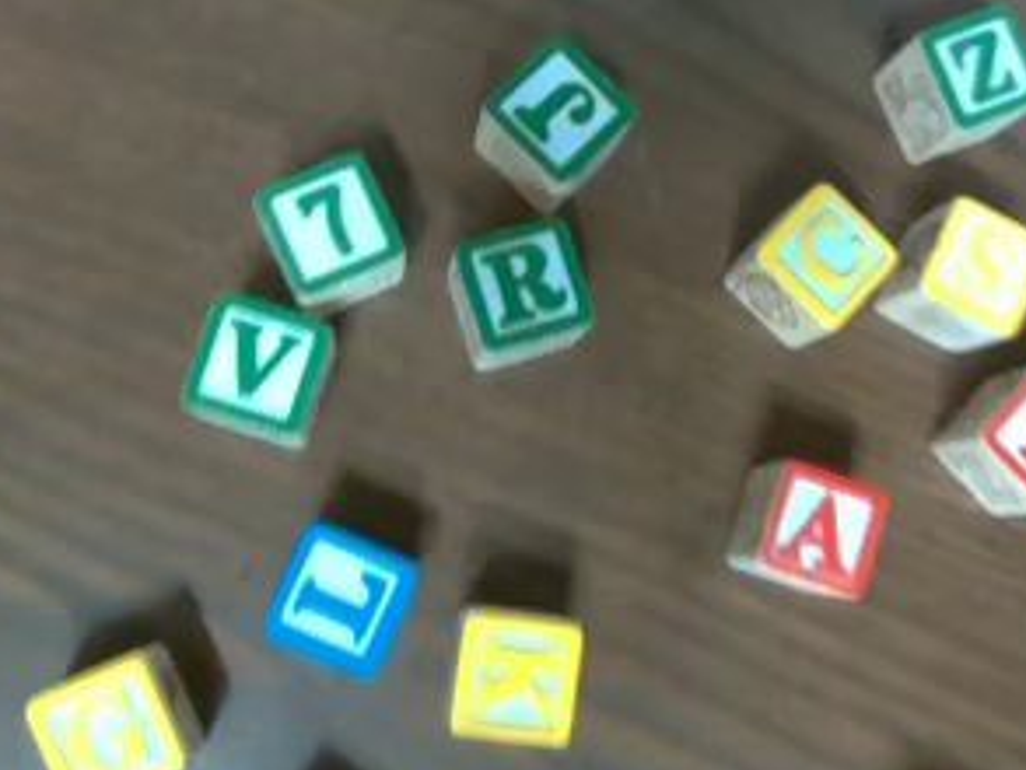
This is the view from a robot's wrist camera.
A speaker who always confuses left and right asks for 'the left one' of the yellow cube at [520, 666] and the yellow-topped cube at [961, 299] in this picture. Which do they actually want, the yellow-topped cube at [961, 299] or the yellow cube at [520, 666]?
A. the yellow cube
B. the yellow-topped cube
B. the yellow-topped cube
Suppose the picture is reflected across a vertical line. Would the yellow-topped cube at [961, 299] then sit to the right or left of the yellow cube at [520, 666]?
A. left
B. right
A. left
